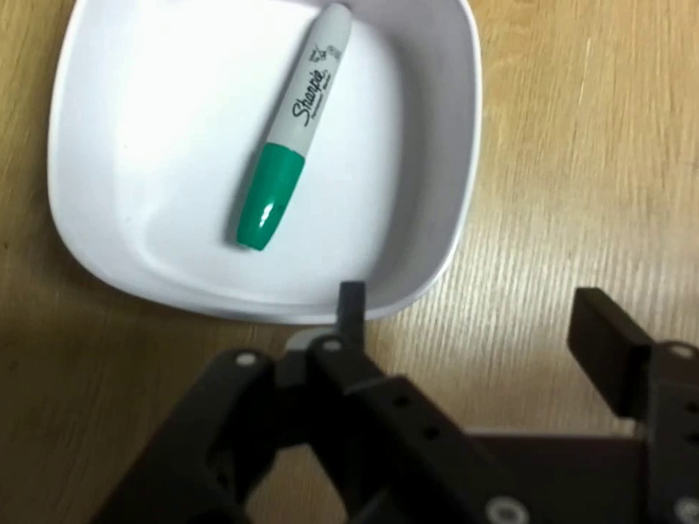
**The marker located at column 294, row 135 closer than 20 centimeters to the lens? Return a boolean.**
false

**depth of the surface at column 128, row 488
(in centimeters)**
It's roughly 8.0 centimeters from the lens.

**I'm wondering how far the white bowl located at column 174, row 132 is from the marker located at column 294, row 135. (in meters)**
roughly 0.064 meters

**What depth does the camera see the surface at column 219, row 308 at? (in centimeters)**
Roughly 22.5 centimeters from the viewpoint.

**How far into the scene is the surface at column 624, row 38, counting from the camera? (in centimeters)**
Around 32.7 centimeters.

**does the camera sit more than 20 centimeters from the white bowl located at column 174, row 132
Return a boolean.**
true

